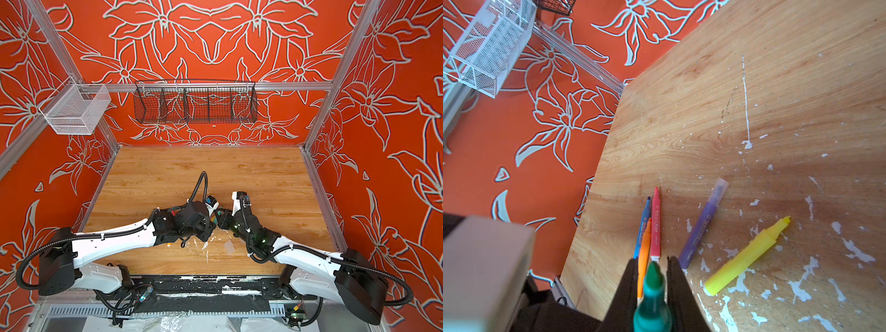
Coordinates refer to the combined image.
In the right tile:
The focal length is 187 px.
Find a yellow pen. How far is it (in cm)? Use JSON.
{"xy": [747, 253], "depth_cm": 19.9}
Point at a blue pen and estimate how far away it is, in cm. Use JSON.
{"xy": [643, 225], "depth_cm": 35.1}
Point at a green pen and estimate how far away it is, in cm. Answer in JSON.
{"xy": [652, 302], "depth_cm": 6.5}
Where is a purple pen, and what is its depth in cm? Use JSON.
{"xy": [699, 232], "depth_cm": 25.7}
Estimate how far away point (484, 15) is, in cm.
44.9
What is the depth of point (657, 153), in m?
0.43
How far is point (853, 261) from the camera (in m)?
0.15
